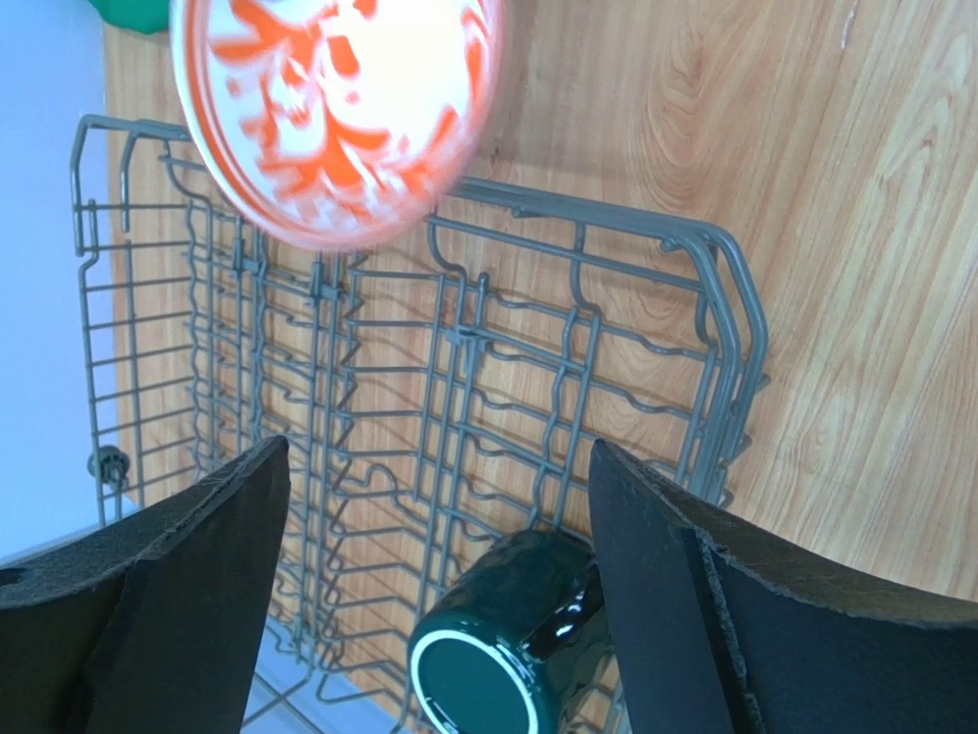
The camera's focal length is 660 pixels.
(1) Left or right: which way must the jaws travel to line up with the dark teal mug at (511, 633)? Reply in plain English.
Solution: For the dark teal mug at (511, 633), it's right.
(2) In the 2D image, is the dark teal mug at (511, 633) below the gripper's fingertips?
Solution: Yes.
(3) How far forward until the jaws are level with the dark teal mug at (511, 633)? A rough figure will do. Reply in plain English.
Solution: 2 centimetres or so.
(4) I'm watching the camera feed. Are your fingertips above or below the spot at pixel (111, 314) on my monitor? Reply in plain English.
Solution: The fingertips appear below the spot at pixel (111, 314) in the 2D image.
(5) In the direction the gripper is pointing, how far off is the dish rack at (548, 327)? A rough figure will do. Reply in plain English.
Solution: Roughly 16 centimetres ahead of the tips.
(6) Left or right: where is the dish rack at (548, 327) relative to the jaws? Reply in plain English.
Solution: Easy: right.
